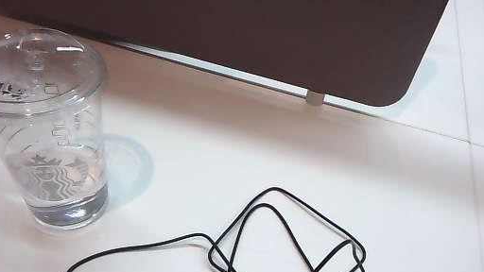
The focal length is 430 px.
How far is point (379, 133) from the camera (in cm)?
52.8
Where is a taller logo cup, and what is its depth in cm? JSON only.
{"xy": [49, 127], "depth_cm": 28.8}
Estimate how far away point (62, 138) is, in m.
0.30
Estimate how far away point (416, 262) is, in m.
0.40
